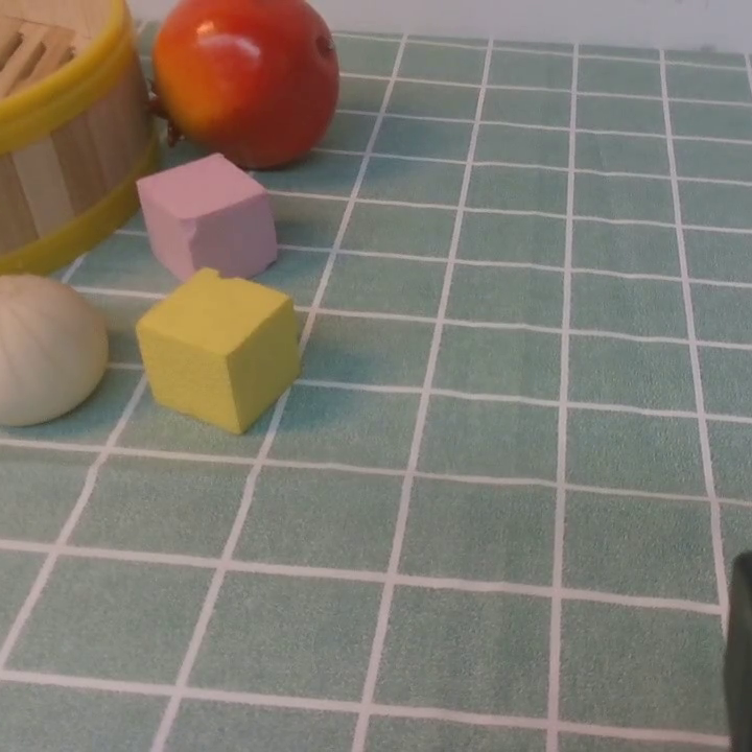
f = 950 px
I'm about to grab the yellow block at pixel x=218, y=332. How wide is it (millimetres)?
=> The width of the yellow block at pixel x=218, y=332 is 53 mm.
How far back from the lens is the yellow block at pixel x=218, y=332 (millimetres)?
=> The range from the camera to the yellow block at pixel x=218, y=332 is 293 mm.
